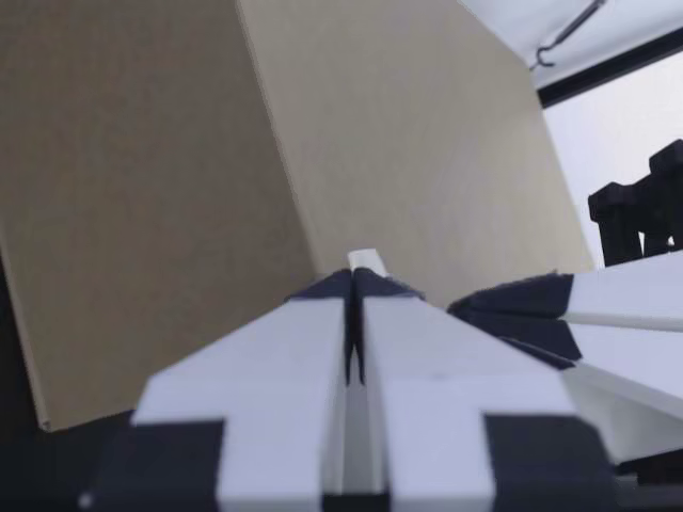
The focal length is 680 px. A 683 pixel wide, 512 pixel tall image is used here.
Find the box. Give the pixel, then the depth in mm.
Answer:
[160,192], 210 mm

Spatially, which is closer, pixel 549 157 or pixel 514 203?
pixel 514 203

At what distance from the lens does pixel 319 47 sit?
9.22 inches

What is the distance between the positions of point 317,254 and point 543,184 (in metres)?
0.301

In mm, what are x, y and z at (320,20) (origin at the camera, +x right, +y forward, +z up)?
(-15, 242, 83)

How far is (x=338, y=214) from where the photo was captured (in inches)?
8.06

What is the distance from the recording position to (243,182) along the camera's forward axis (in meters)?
0.196

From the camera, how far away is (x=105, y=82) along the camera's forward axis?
0.728 ft

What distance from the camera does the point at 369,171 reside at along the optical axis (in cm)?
23.4

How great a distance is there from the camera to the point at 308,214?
0.624 ft

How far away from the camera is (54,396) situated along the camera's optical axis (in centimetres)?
22.9

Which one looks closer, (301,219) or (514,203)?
(301,219)

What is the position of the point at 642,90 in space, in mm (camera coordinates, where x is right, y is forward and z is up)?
(291, 705, 169)

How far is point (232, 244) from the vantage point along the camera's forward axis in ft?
0.645

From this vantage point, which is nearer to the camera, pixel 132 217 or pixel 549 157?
pixel 132 217

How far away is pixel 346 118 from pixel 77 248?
0.327 ft

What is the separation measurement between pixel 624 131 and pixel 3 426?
674mm

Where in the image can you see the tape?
[367,259]

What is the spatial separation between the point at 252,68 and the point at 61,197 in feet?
0.278
